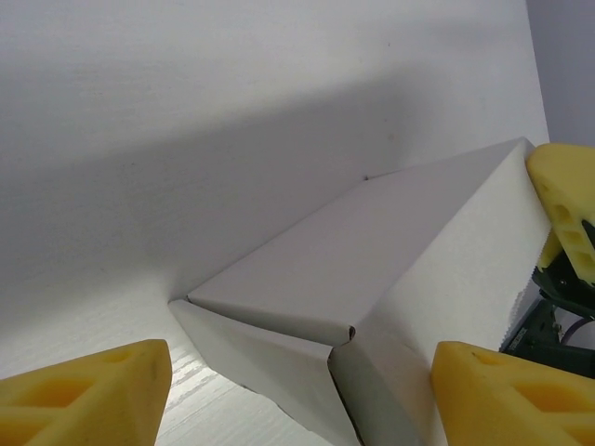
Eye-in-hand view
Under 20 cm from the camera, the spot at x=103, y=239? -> yes
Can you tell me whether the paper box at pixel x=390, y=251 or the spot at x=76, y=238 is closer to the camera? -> the paper box at pixel x=390, y=251
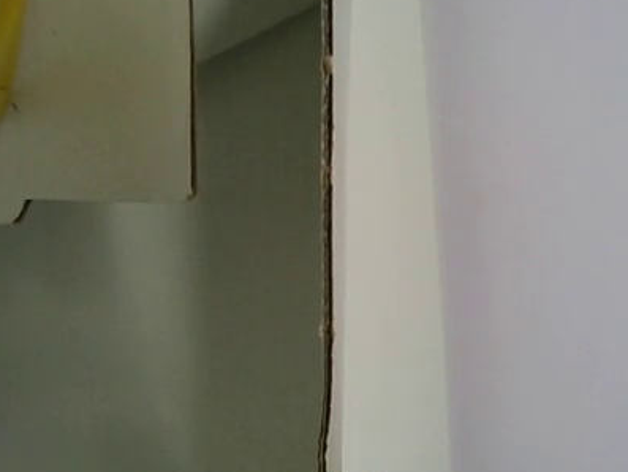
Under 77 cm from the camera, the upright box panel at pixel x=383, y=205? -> yes
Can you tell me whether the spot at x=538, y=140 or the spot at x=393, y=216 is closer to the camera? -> the spot at x=393, y=216
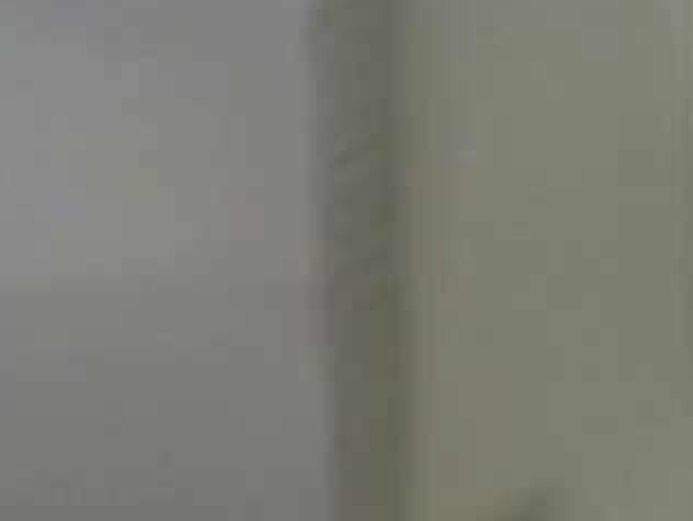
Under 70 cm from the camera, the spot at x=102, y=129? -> yes
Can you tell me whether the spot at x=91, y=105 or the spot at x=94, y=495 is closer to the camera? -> the spot at x=94, y=495
